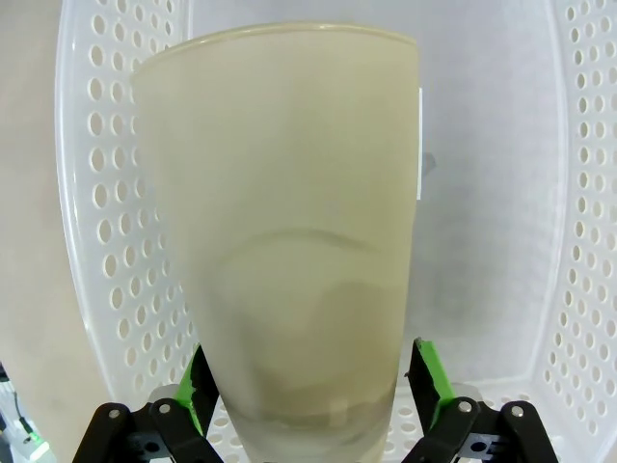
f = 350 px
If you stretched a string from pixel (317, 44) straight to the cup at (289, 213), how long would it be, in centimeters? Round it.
3
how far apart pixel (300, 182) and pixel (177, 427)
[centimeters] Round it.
7
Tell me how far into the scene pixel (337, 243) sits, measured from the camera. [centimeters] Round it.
7
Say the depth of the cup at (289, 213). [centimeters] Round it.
7
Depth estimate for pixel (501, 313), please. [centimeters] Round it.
16
